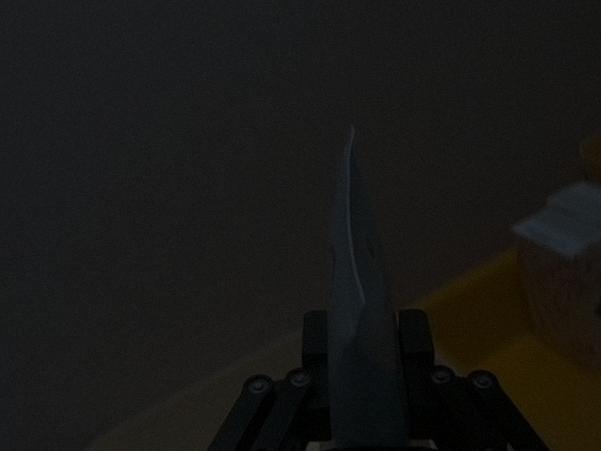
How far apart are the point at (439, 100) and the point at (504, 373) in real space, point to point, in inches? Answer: around 8.1 inches
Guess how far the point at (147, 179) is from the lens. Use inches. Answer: around 14.4 inches
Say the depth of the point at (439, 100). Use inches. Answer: around 15.8 inches
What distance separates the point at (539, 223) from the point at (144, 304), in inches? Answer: around 10.7 inches
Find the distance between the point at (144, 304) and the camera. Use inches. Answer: around 15.2 inches
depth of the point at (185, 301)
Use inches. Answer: around 15.5 inches
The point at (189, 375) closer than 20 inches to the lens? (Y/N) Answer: Y
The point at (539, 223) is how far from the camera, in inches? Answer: around 15.1 inches
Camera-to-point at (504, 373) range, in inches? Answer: around 16.3 inches
